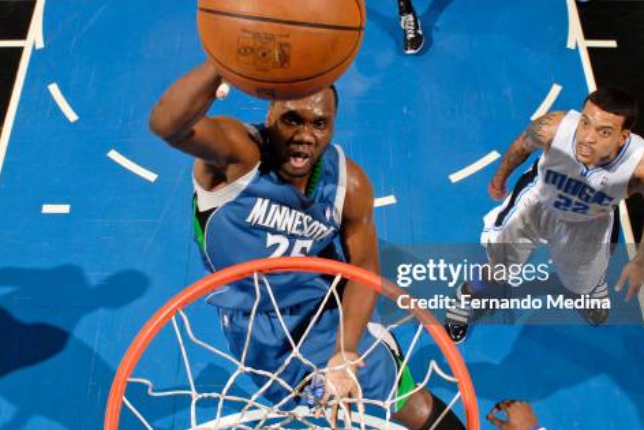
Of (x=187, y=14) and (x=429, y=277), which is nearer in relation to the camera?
(x=429, y=277)

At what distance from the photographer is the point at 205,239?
3462 millimetres

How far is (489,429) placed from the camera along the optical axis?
14.0ft

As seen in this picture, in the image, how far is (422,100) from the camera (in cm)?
549

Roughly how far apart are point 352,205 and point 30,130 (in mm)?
2770

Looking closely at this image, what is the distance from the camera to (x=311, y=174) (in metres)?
3.34

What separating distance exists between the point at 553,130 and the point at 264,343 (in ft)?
5.42

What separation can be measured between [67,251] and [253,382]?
54.1 inches

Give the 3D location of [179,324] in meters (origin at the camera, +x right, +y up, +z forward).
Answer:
(-0.78, -0.60, 4.59)

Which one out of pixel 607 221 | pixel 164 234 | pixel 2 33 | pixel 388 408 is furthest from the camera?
pixel 2 33

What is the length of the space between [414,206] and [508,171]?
93cm

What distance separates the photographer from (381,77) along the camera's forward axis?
5586 millimetres

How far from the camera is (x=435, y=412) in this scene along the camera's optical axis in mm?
3888

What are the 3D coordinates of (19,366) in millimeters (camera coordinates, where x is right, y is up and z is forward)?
(-1592, -798, 4404)

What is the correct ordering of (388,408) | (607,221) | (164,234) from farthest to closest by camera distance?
(164,234) → (607,221) → (388,408)

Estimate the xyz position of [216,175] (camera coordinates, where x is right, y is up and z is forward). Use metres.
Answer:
(-0.41, 0.15, 3.20)

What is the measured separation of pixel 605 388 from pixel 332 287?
1848 mm

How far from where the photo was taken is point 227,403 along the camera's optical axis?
4286 mm

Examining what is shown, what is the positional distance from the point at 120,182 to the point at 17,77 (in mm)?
1208

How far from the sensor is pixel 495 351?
178 inches

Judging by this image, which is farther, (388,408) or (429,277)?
(429,277)

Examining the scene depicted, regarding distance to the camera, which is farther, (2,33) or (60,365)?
(2,33)

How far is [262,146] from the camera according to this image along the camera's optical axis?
318 centimetres
